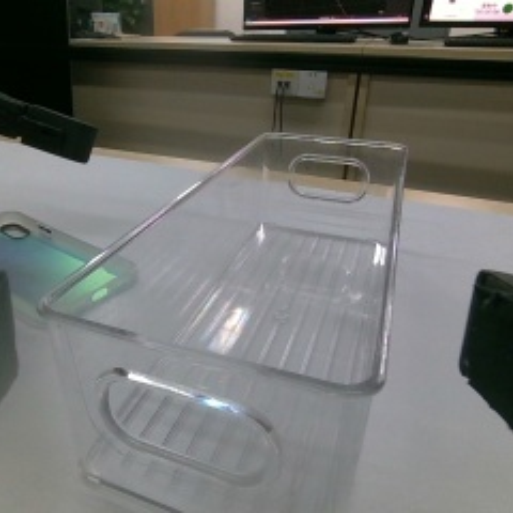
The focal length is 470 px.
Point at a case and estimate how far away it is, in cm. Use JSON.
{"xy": [223, 366], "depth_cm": 11.7}
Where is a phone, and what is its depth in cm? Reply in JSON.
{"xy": [9, 242], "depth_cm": 34.5}
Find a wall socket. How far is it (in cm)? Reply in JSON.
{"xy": [302, 82], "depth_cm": 142.3}
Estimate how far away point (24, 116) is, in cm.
25.9
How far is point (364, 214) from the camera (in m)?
0.334
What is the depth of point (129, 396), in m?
0.208
